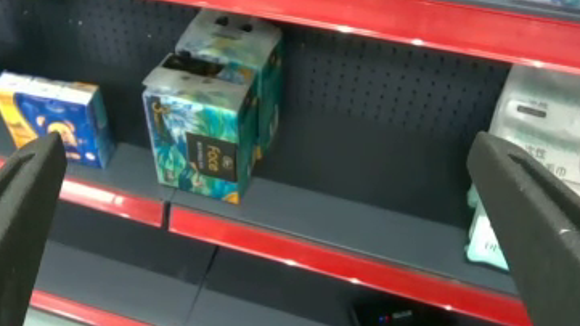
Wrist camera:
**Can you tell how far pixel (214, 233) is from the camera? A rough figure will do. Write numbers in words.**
seventy-six centimetres

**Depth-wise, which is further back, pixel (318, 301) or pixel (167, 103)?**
pixel (318, 301)

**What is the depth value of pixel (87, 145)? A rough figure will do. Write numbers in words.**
seventy-six centimetres

